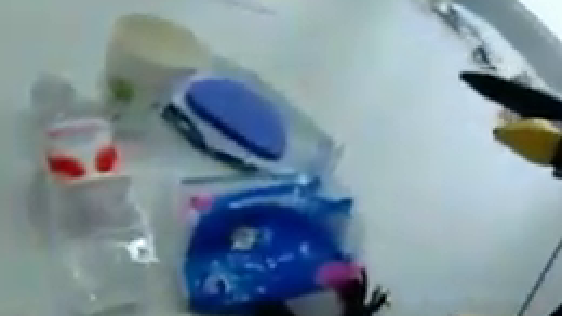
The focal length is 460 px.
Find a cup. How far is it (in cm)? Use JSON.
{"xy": [154, 53], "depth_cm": 34.7}
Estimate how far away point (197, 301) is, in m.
0.286
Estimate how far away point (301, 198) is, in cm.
34.1
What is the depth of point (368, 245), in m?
0.412
